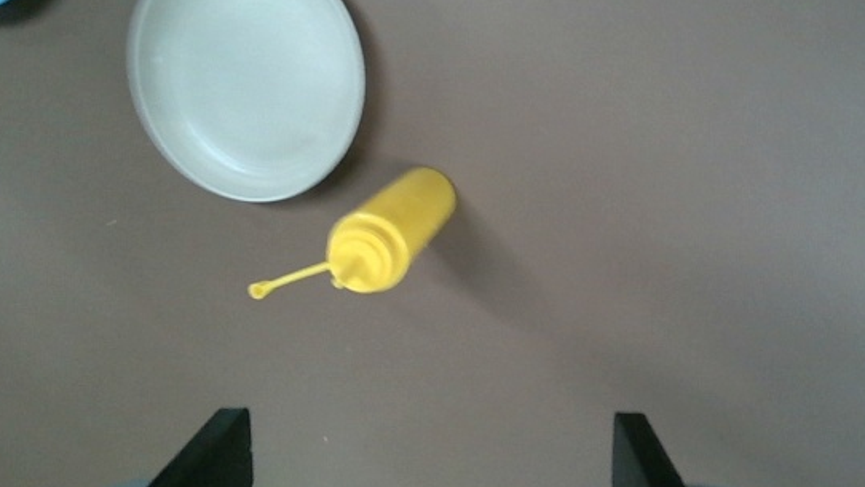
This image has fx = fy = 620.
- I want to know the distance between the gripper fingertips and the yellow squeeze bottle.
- 0.185 m
